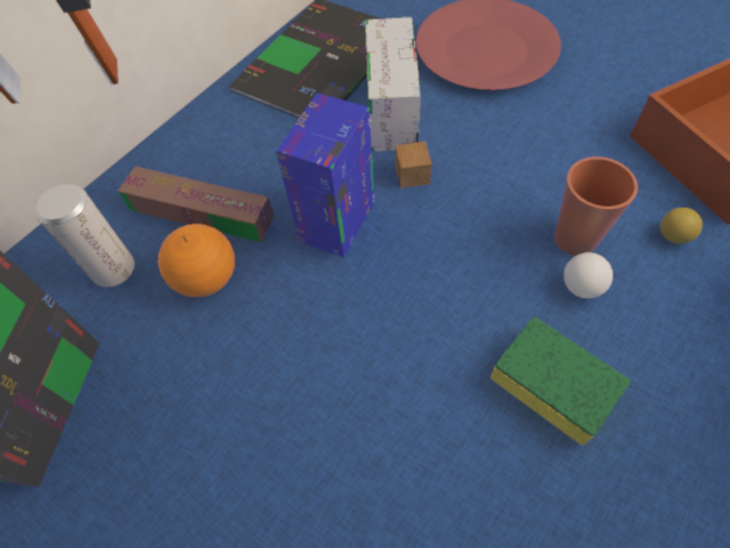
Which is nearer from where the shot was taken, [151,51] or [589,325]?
[589,325]

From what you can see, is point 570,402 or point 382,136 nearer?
point 570,402

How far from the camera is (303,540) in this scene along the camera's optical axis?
1.725 ft

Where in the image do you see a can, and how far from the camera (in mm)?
(84, 234), 596 mm

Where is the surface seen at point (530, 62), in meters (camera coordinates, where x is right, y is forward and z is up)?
(0.249, 0.846, 0.317)

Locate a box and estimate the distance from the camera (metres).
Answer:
[197,203], 0.691 metres

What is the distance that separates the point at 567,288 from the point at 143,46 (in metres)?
0.614

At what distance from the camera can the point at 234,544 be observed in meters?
0.527

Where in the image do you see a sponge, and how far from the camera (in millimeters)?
[560, 380], 555 millimeters

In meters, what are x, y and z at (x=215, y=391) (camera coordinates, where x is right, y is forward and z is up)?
(-0.161, 0.607, -0.126)

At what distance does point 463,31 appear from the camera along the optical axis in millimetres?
897

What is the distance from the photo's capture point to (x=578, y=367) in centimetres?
56.1

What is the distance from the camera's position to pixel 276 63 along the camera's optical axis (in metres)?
0.870

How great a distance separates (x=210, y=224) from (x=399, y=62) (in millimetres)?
320

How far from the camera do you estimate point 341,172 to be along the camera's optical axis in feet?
1.910

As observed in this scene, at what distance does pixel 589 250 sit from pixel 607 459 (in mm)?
239

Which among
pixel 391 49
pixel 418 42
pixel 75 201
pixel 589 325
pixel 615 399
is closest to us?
pixel 615 399

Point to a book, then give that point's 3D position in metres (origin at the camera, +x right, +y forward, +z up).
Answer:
(309, 59), at (-0.085, 0.870, 0.330)

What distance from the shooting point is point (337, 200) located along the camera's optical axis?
0.597 m

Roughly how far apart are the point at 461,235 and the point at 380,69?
0.239 m

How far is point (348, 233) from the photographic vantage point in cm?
67.1
